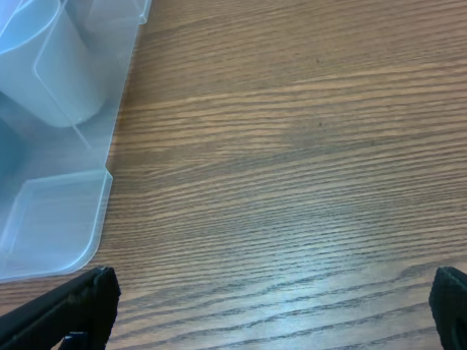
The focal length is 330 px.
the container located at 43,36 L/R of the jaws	Left.
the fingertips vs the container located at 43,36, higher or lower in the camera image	Lower.
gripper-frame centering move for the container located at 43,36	139 millimetres to the left, then 60 millimetres up.
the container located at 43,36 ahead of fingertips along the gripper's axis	141 millimetres.
